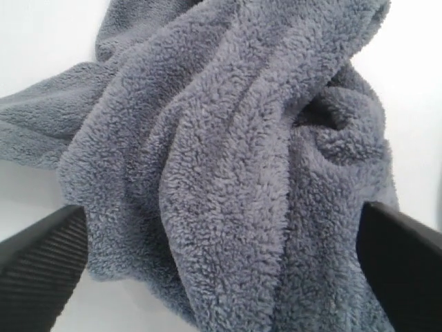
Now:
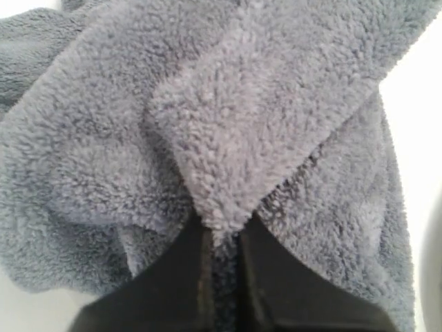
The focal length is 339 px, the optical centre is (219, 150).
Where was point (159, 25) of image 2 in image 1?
[174, 55]
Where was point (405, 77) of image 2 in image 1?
[395, 64]
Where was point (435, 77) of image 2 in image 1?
[423, 59]
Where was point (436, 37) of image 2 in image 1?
[417, 24]
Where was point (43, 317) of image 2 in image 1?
[114, 314]
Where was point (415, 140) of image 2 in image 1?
[414, 116]
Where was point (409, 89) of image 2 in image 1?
[401, 74]
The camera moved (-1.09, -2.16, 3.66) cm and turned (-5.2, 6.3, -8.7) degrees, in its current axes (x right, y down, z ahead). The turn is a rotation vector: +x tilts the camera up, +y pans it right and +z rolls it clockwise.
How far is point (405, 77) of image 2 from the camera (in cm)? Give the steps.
In image 1: (395, 64)
Lens distortion: small
Corrected for the turn = (395, 64) rotated by (5.2, -6.3, 8.7) degrees = (366, 60)
Parallax in x = 366 - 405 = -39 px
Pixels from centre = 366 - 219 = 147 px
Depth = (focal length * move right - pixels from centre * move ahead) / parallax = (339 * (-1.09) - 147 * 3.66) / (-39) = (-369.51 - 538.02) / (-39) = -907.53 / (-39) = 23.3 cm
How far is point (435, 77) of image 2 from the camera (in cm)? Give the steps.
In image 1: (423, 59)
Lens distortion: small
Corrected for the turn = (423, 59) rotated by (5.2, -6.3, 8.7) degrees = (392, 60)
Parallax in x = 392 - 435 = -43 px
Pixels from centre = 392 - 219 = 173 px
Depth = (focal length * move right - pixels from centre * move ahead) / parallax = (339 * (-1.09) - 173 * 3.66) / (-43) = (-369.51 - 633.18) / (-43) = -1002.69 / (-43) = 23.3 cm
